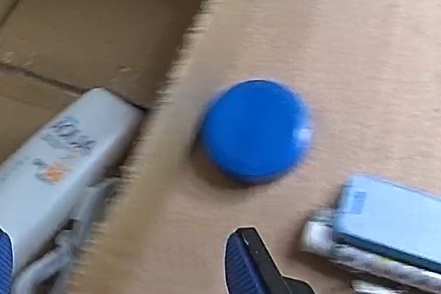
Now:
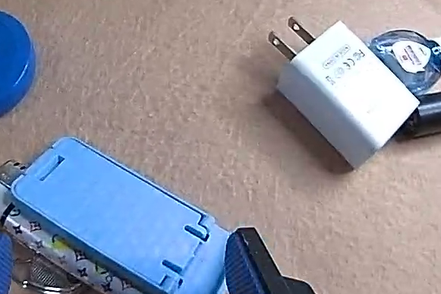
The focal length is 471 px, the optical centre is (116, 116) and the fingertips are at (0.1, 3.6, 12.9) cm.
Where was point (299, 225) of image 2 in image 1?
out of view
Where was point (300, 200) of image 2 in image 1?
out of view
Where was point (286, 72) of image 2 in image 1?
out of view
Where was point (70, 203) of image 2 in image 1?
[384, 226]
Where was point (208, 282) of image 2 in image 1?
out of view
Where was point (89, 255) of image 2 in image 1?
[406, 261]
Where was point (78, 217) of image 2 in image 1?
[393, 235]
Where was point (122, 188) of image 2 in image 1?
[413, 204]
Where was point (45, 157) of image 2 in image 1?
[349, 195]
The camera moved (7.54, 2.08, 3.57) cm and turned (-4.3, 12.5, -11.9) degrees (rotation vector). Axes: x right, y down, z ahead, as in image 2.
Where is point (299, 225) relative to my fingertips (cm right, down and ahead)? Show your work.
Match in image 1: out of view, so can't triangulate
Depth ~ 15.8 cm
Right of the camera ~ 6.6 cm
Down from the camera ~ 3.9 cm
Offset = (right, down, depth) - fingertips = (6.6, 3.9, 15.8) - (0.1, 3.6, 12.9) = (6.5, 0.3, 2.9) cm
Between the fingers? no
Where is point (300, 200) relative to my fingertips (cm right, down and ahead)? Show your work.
Match in image 1: out of view, so can't triangulate
Depth ~ 16.2 cm
Right of the camera ~ 6.8 cm
Down from the camera ~ 3.1 cm
Offset = (right, down, depth) - fingertips = (6.8, 3.1, 16.2) - (0.1, 3.6, 12.9) = (6.7, -0.5, 3.3) cm
Between the fingers? no
